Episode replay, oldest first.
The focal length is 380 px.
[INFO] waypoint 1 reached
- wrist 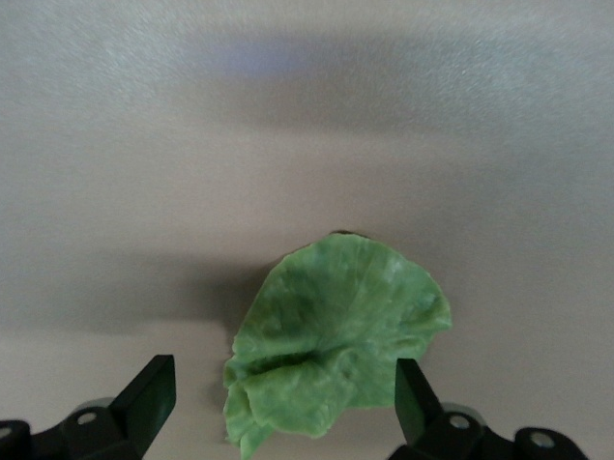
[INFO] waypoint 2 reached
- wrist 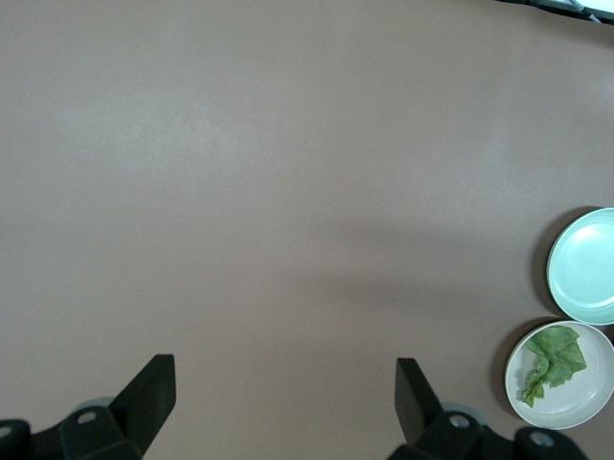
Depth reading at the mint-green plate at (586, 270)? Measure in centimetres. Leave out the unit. 61.8
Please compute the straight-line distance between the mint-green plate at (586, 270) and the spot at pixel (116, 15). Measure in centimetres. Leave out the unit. 83.8
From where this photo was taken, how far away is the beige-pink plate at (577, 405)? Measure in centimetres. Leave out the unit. 64.5
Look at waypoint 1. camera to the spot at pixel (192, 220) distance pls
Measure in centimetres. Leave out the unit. 16.4
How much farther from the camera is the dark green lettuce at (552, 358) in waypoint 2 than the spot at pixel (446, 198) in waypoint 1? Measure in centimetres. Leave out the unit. 46.4
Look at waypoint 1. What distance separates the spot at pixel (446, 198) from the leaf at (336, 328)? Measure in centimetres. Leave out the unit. 8.1
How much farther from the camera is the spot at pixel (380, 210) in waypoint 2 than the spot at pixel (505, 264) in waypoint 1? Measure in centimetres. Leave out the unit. 41.3
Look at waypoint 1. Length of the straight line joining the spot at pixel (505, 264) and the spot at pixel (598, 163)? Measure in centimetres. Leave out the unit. 6.0
